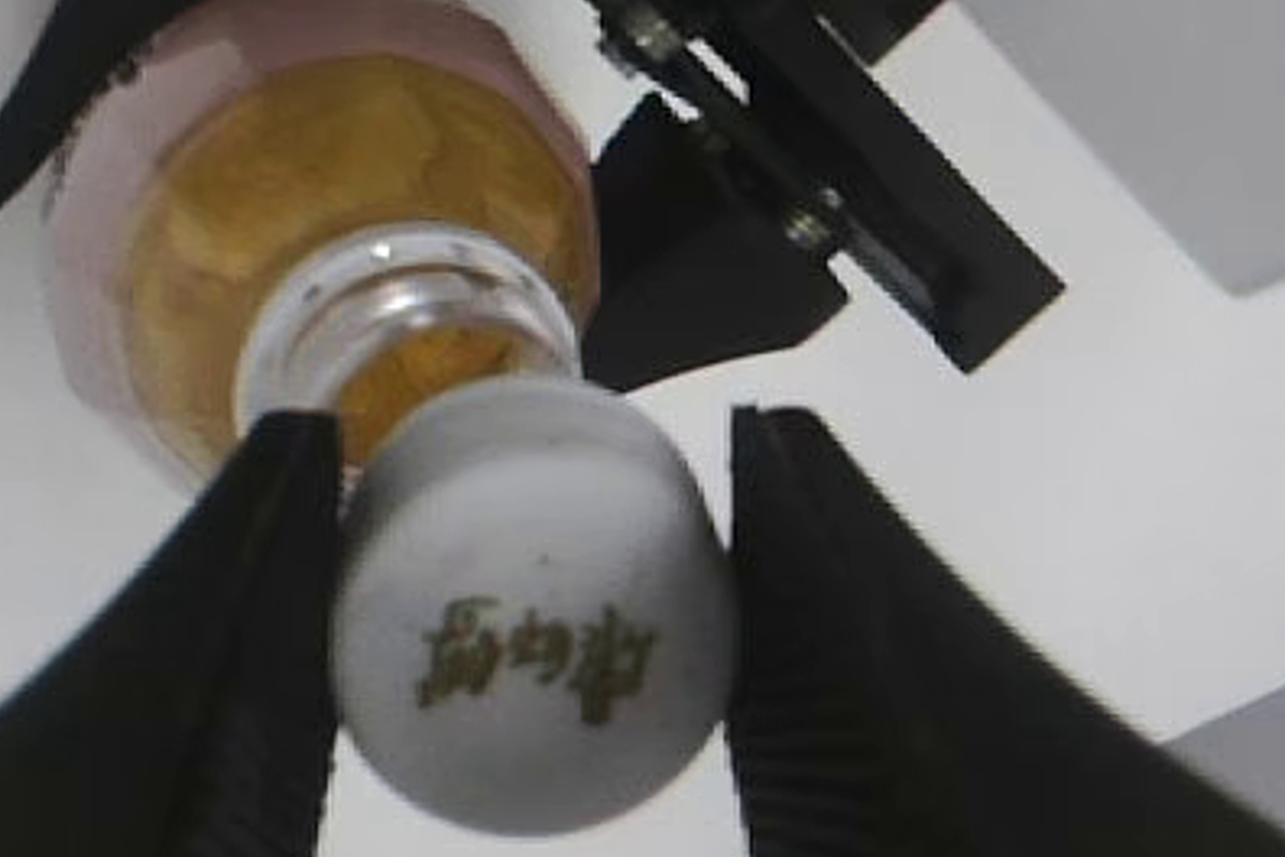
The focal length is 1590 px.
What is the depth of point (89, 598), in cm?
34.9
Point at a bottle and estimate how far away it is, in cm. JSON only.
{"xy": [322, 206], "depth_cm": 15.0}
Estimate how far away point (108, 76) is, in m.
0.17
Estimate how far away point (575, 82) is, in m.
0.37
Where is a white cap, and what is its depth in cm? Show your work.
Location: (537, 602)
Opposite edges: (533, 378), (533, 832)
Apparent size = 832 - 378 = 454 px
Real size ≈ 3.0 cm
Depth = focal length * real size / apparent size = 1590 * 3.0 / 454 = 10.5 cm
